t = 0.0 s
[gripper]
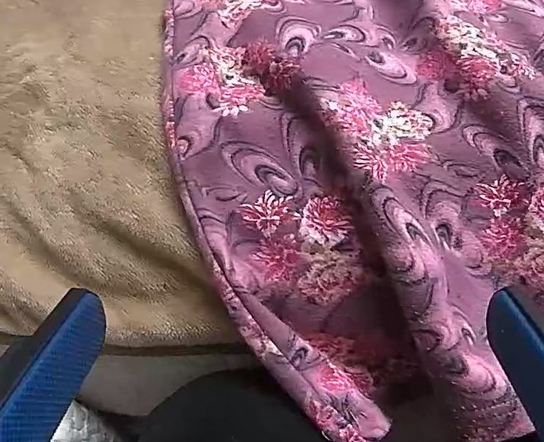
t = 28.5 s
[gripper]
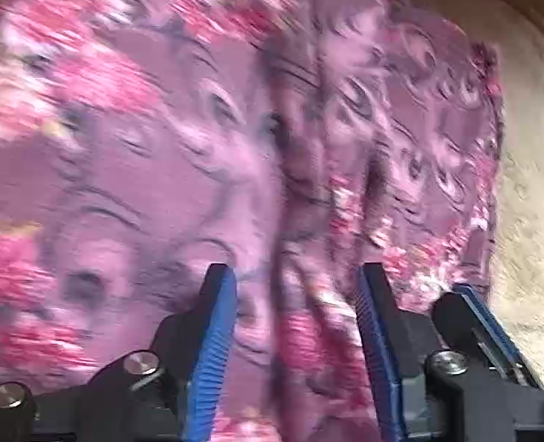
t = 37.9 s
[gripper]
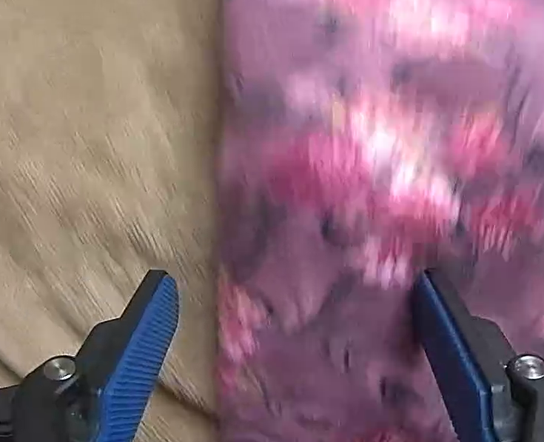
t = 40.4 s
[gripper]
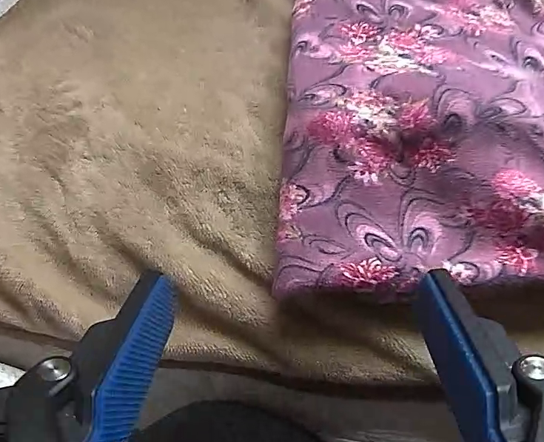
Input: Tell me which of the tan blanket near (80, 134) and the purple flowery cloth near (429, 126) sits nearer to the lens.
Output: The purple flowery cloth.
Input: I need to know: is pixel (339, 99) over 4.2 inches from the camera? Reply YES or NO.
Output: YES.
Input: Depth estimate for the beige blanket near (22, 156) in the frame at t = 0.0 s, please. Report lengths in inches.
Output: Approx. 9 inches.
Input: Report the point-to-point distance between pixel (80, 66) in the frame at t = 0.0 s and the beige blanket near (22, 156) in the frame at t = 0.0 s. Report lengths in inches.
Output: Approx. 3 inches.
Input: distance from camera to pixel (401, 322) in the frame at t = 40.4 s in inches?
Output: Approx. 9 inches.
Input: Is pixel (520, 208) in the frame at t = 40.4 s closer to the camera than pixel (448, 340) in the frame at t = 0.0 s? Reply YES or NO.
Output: NO.
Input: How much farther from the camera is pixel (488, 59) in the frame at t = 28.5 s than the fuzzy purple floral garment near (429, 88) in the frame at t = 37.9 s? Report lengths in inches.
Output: 6 inches.
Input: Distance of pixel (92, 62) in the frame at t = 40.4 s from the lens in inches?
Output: Approx. 14 inches.
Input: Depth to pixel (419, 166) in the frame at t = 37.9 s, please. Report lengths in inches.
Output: Approx. 5 inches.
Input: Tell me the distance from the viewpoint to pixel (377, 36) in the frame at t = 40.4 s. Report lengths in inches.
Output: Approx. 11 inches.
